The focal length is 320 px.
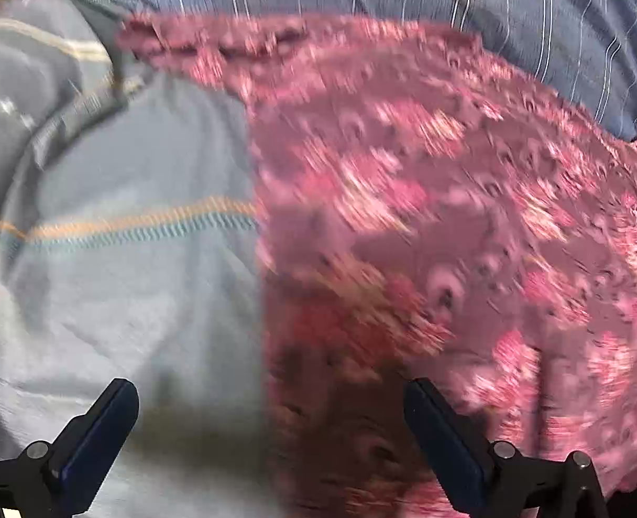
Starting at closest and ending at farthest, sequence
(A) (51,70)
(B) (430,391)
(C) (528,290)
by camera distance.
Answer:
1. (B) (430,391)
2. (C) (528,290)
3. (A) (51,70)

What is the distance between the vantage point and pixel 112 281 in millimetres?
134

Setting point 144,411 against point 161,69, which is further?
point 161,69

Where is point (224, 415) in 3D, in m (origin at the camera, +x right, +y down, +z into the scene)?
(-0.036, 0.062, 0.114)

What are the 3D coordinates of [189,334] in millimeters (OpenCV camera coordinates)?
(-55, 32, 127)

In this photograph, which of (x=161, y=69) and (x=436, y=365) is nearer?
(x=436, y=365)

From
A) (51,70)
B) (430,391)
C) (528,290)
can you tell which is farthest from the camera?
(51,70)

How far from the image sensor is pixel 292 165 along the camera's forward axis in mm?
167

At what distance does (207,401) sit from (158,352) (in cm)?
3.1

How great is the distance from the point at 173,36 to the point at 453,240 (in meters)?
0.300

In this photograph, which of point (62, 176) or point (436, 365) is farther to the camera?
point (62, 176)

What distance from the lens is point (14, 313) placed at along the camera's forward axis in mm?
114

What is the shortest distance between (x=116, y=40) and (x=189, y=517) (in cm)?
40.7

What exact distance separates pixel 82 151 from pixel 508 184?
0.285 meters

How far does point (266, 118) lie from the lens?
0.189 m

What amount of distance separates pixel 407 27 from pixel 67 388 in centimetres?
36.5

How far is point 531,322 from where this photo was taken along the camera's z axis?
122mm

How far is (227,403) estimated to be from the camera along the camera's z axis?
11.6cm

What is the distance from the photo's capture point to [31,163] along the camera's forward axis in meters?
0.167

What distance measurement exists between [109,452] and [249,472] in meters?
0.058

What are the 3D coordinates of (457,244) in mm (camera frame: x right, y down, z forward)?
(63, -8, 137)

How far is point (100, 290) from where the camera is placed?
13.1 cm

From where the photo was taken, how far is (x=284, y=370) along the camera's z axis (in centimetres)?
12.3
